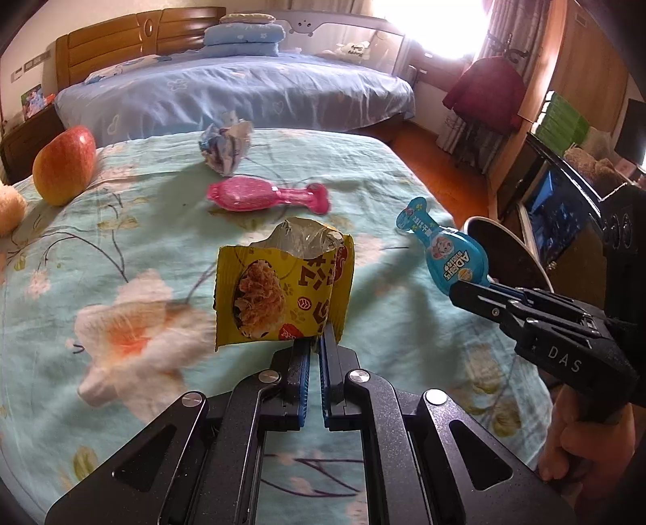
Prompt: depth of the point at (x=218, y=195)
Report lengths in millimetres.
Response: 188 mm.

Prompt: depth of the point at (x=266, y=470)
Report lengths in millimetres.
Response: 88 mm.

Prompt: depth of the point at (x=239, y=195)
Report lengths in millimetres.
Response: 187 mm.

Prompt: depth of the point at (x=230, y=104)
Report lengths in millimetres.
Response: 395 mm.

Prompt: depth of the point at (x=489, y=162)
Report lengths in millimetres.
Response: 1696 mm.

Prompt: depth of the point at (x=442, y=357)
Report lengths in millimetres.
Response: 141 mm.

